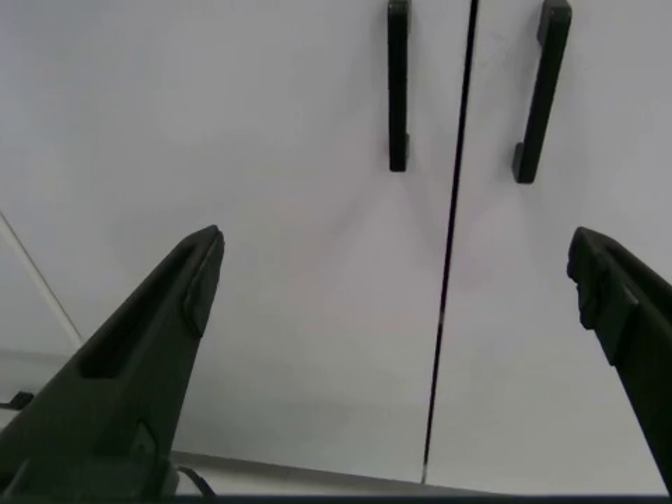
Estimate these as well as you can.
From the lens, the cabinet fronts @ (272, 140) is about 0.32 metres away.
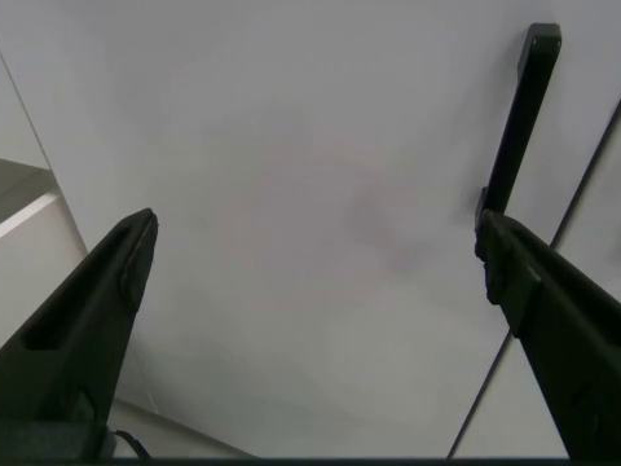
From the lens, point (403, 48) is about 0.21 metres away.
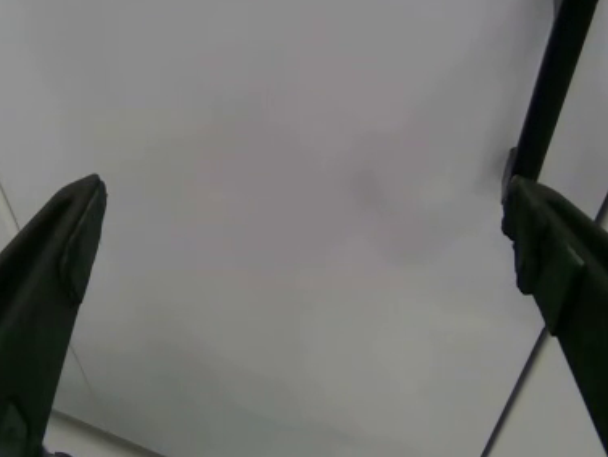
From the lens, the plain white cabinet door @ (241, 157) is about 0.30 metres away.
